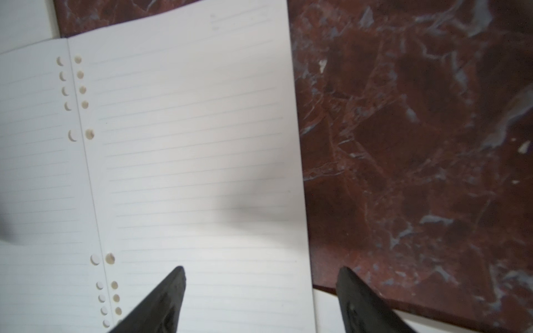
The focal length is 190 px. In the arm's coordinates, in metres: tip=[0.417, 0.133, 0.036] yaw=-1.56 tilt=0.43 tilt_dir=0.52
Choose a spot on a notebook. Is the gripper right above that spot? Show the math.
Notebook: at (150, 167)
Going straight down, the gripper lands at: (270, 249)
Error right in the image ≈ -0.085 m
Error up in the image ≈ 0.046 m
Image right, in the arm's axes = (cos(yaw), sin(yaw)) = (cos(-1.56), sin(-1.56)) = (0.011, -1.000)
Image up, in the arm's axes = (-sin(yaw), cos(yaw)) = (1.000, 0.011)
Move = error right * image right + error up * image up = -0.085 * (0.011, -1.000) + 0.046 * (1.000, 0.011) = (0.045, 0.086) m
New position = tip + move = (0.417, 0.133) + (0.045, 0.086) = (0.462, 0.219) m
Distance to move = sqrt(0.045^2 + 0.086^2) = 0.097 m
Lined up (within 0.02 m)? 0.097 >= 0.02, so no
